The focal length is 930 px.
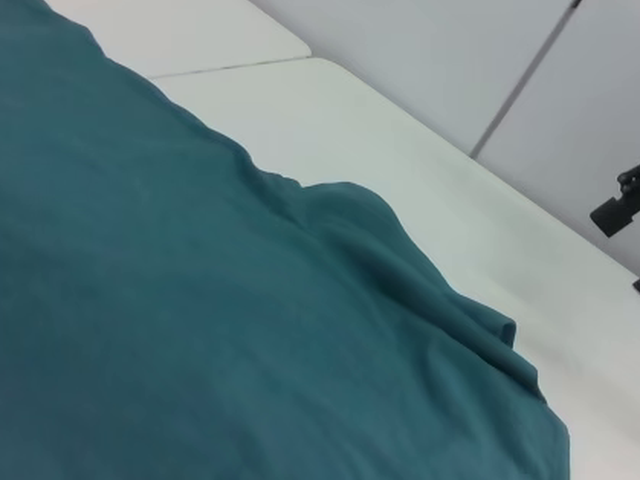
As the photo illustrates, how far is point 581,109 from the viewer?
826mm

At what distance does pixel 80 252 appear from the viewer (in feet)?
1.473

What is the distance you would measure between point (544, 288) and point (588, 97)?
8.22 inches

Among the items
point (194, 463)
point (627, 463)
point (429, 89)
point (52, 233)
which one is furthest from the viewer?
point (429, 89)

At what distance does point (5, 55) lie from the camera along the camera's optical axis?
0.577m

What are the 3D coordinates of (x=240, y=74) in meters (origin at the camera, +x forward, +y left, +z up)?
(0.765, 0.066, 0.137)

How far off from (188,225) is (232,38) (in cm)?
35.0

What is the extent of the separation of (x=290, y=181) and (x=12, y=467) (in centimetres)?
32.1

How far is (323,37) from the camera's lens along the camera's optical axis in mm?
927

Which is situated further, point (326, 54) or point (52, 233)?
point (326, 54)

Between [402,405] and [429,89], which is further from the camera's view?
[429,89]

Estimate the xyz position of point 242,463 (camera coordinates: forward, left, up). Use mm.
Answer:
(388, 32, -92)

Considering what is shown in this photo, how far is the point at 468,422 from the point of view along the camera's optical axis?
494 mm

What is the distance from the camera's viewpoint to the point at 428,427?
47.4cm

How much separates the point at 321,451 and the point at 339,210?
21.6 cm

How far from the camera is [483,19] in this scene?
845 millimetres

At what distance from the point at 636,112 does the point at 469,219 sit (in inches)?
7.37

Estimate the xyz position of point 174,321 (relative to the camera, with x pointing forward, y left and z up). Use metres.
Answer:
(0.442, 0.069, -0.039)

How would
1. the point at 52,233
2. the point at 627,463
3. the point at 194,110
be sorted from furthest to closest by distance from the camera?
1. the point at 194,110
2. the point at 627,463
3. the point at 52,233

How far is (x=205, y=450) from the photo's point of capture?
0.383m

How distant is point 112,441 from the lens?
0.362 m

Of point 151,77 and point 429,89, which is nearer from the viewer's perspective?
point 151,77

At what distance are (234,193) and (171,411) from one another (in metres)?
0.211
